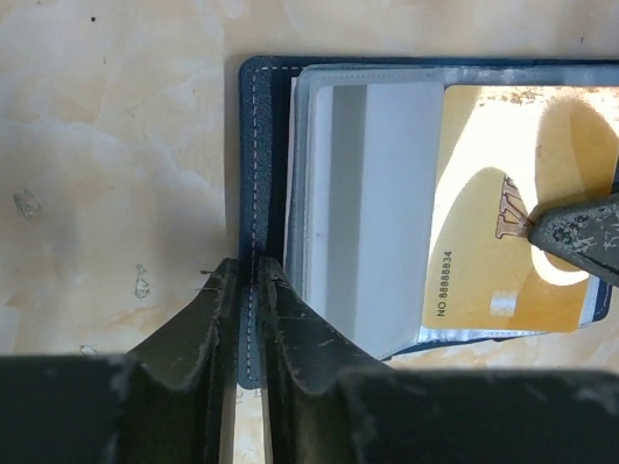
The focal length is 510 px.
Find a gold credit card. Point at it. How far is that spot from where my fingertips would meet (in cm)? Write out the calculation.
Where the fingertips would meet: pixel (247, 270), depth: about 14.9 cm
Gold credit card: pixel (528, 149), depth: about 16.2 cm
Ahead = object depth - fingertip depth = 16.2 - 14.9 = 1.3 cm
Right of the fingertips: about 9.1 cm
Down from the fingertips: about -3.7 cm
Straight-line distance = sqrt(ahead^2 + right^2 + down^2) = sqrt(1.3^2 + 9.1^2 + (-3.7)^2) = 9.9 cm
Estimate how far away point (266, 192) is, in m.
0.146
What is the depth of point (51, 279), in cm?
13.6
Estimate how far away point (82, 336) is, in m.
0.143
